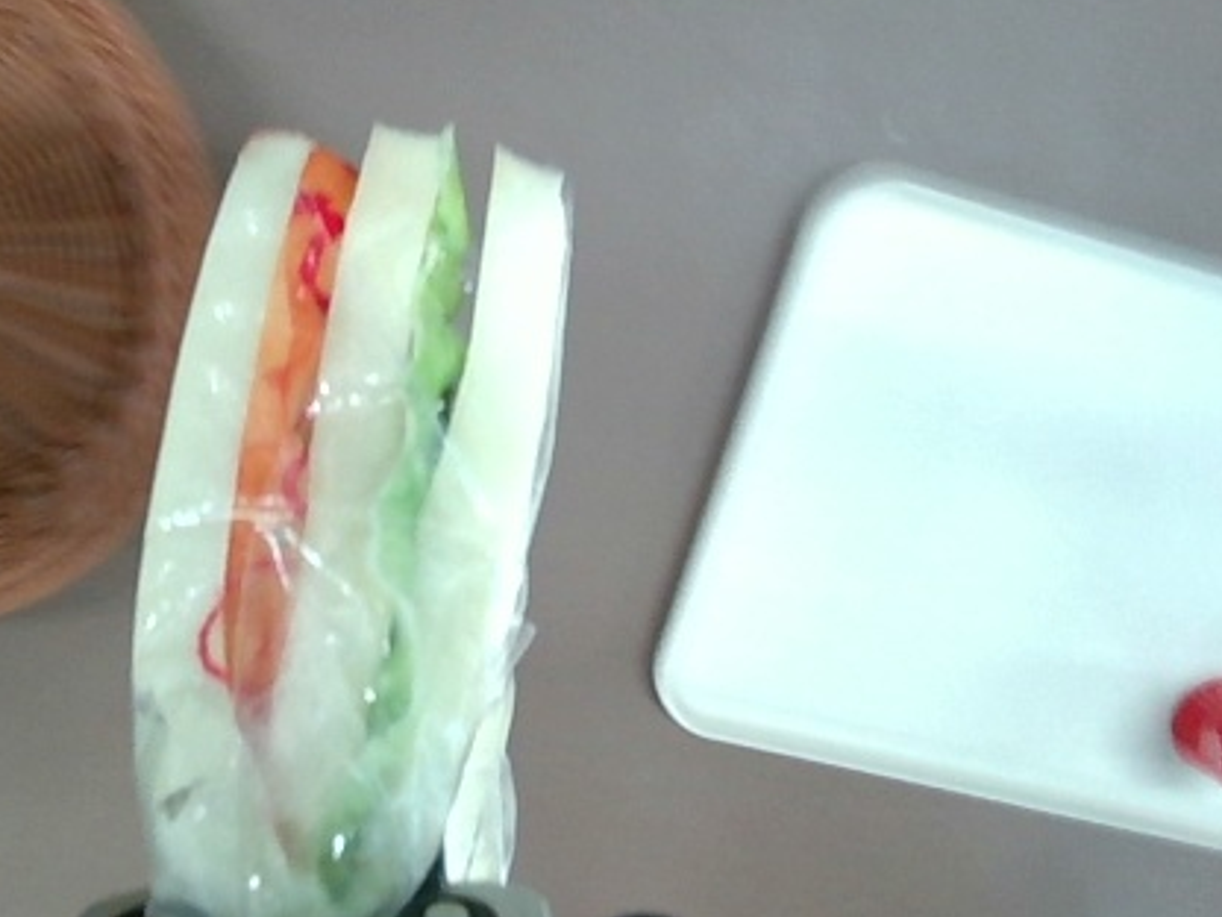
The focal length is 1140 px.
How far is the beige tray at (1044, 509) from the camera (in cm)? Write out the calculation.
Real size ≈ 27.3 cm
Edge pixels: (1016, 803), (1143, 250)
Size in the image = √((1143 − 1016)² + (803 − 250)²) = 567 px
Distance = focal length × real size / size in the image = 1140 × 27.3 / 567 = 54.9 cm
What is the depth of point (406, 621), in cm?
12.1
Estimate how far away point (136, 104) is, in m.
0.396
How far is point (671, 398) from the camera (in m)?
0.497
